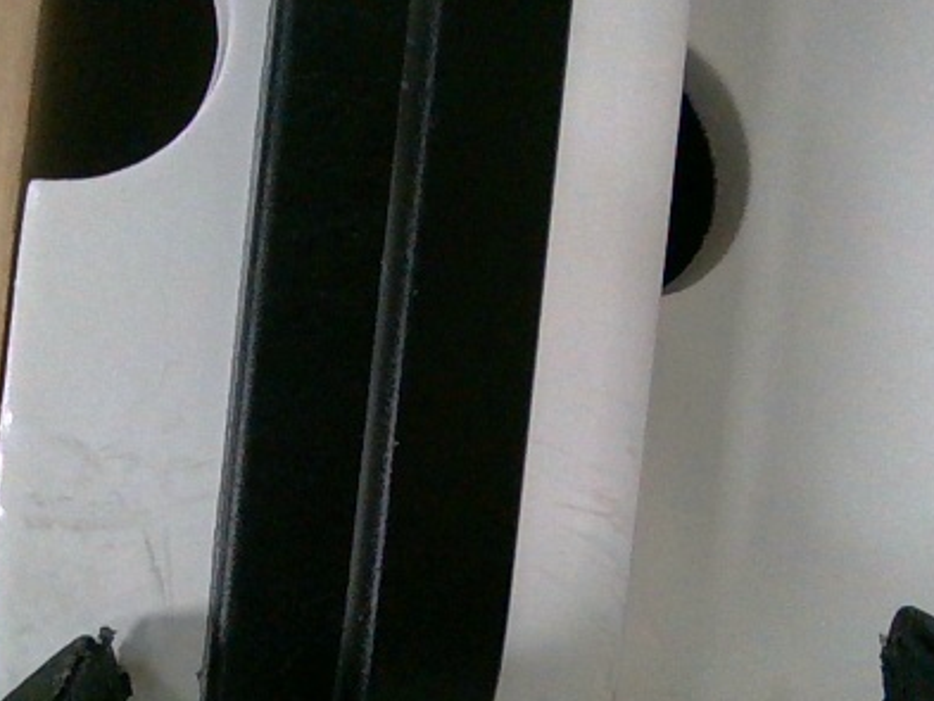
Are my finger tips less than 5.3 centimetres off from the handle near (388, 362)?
yes

